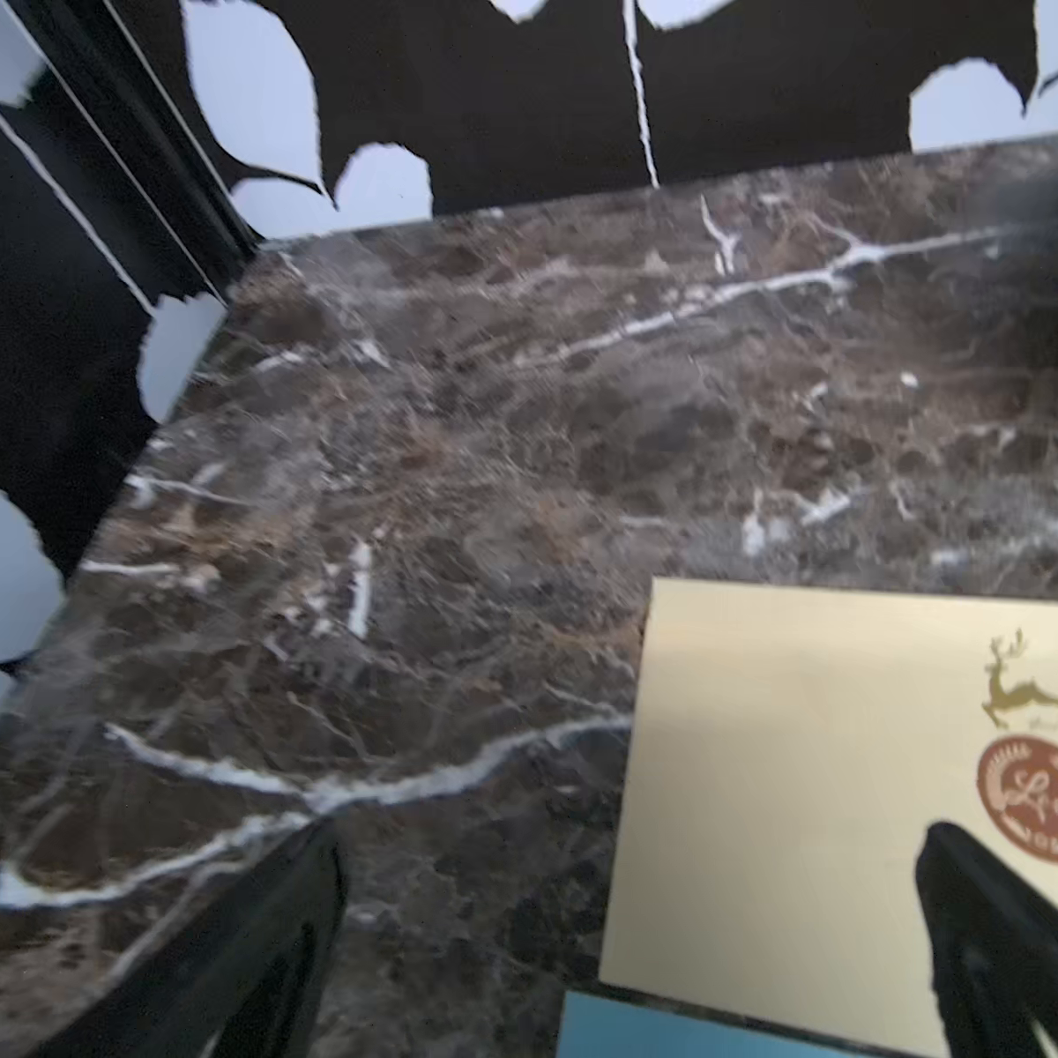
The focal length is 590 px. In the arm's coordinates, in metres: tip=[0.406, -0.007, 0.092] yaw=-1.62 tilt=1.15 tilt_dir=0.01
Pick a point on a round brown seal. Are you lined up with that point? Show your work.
Round brown seal: at (1039, 791)
Spot straight below the gripper: (654, 914)
Error right in the image ≈ 0.105 m
Error up in the image ≈ 0.024 m
Image right, in the arm's axes = (cos(yaw), sin(yaw)) = (cos(-1.62), sin(-1.62)) = (-0.049, -0.999)
Image up, in the arm's axes = (-sin(yaw), cos(yaw)) = (0.999, -0.049)
Move = error right × image right + error up × image up = 0.105 × (-0.049, -0.999) + 0.024 × (0.999, -0.049) = (0.019, -0.106) m
Target = tip + move = (0.406, -0.007) + (0.019, -0.106) = (0.425, -0.113) m
Length of the move = √(0.019² + (-0.106)²) = 0.108 m
Lined up (within 0.02 m)? 0.108 ≥ 0.02, so no
